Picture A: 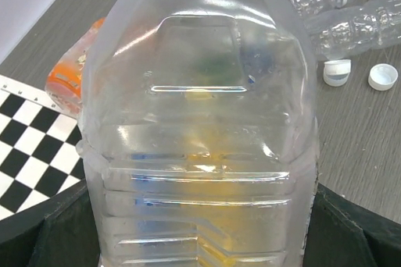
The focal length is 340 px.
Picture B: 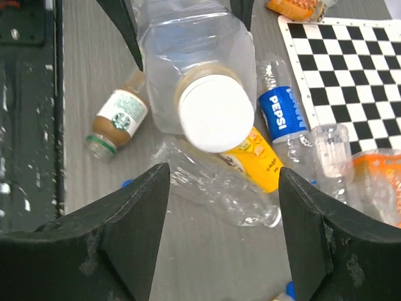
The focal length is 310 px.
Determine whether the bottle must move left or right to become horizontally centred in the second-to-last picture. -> left
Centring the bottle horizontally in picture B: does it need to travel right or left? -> right
